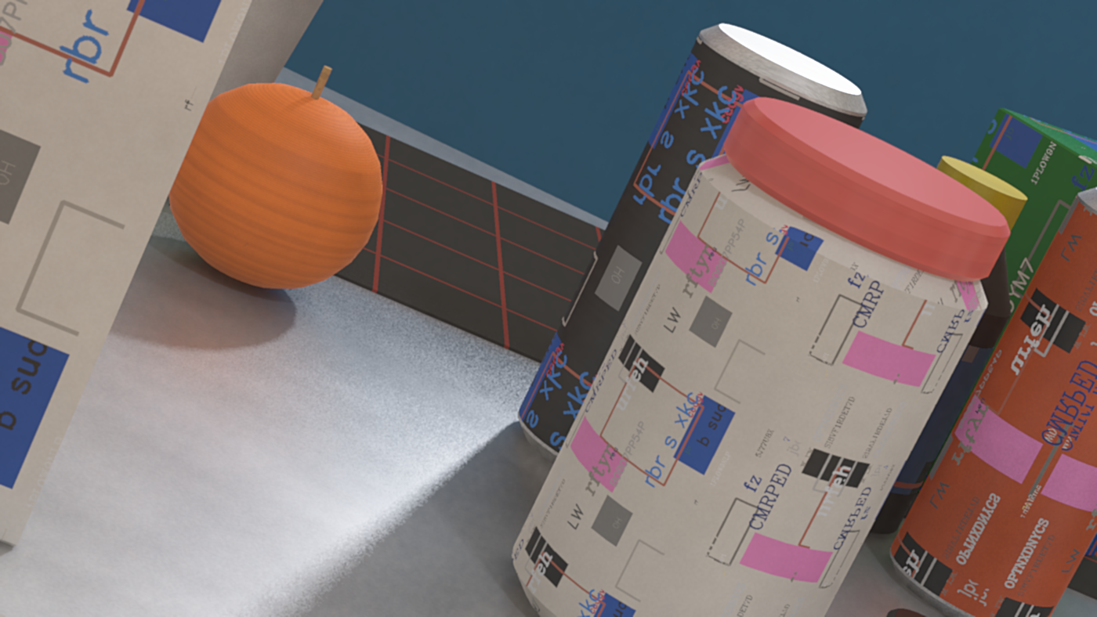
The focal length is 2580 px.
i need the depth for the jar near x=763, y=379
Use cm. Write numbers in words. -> Sixty centimetres
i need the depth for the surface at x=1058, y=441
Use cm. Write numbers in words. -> Seventy-six centimetres
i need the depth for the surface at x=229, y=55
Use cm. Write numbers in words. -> Ninety-two centimetres
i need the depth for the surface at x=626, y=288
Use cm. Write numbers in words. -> Seventy-four centimetres
